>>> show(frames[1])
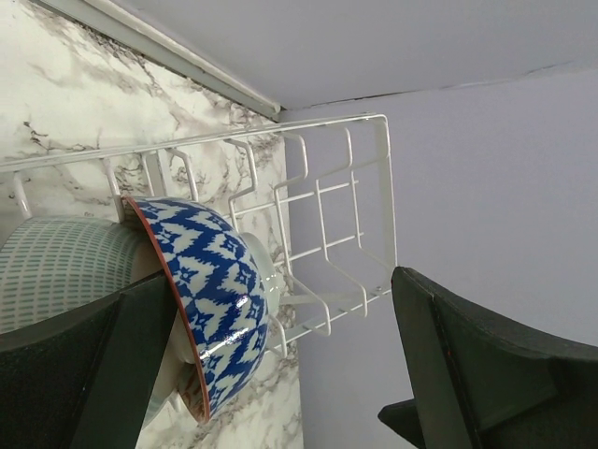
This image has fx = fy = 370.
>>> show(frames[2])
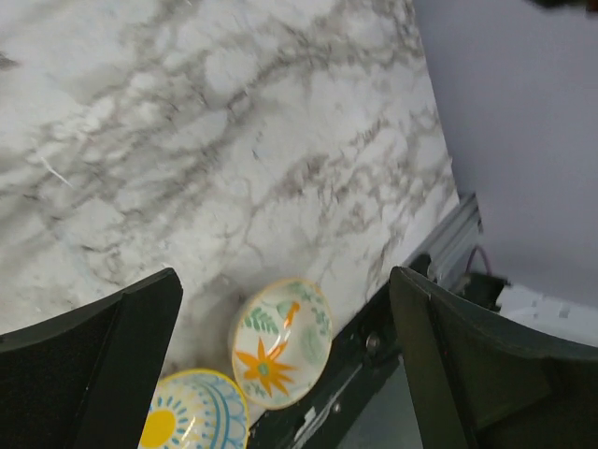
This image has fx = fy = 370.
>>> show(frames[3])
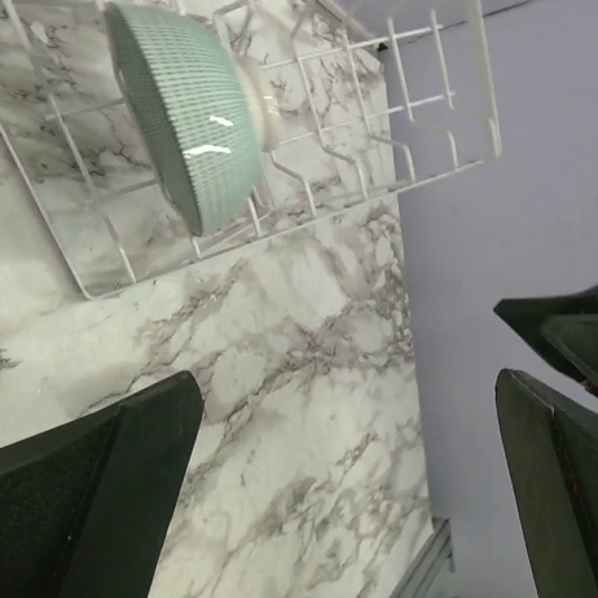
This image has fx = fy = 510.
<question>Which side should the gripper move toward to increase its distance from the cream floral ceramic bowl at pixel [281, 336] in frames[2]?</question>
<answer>right</answer>
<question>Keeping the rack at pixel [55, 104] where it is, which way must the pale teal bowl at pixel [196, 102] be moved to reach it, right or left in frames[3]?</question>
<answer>left</answer>
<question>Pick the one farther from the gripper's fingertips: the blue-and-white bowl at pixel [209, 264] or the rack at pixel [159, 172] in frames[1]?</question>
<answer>rack</answer>
